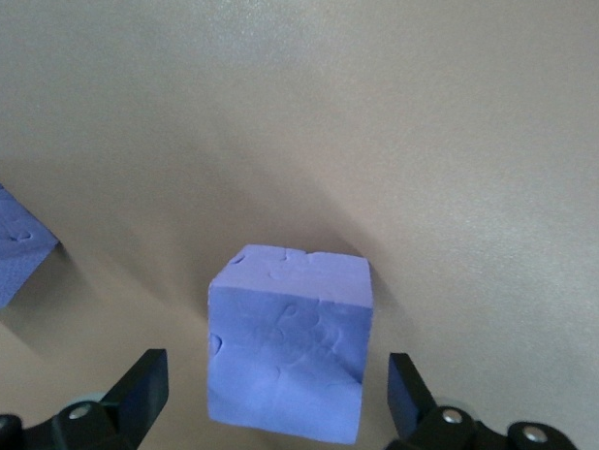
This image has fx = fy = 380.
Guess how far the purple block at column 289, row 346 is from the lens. 13.4 cm
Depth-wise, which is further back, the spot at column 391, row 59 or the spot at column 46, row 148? The spot at column 46, row 148
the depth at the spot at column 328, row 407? 13.7 cm
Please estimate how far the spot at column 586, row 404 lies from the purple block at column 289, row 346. 16.5 cm
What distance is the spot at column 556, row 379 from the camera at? 18.5 cm
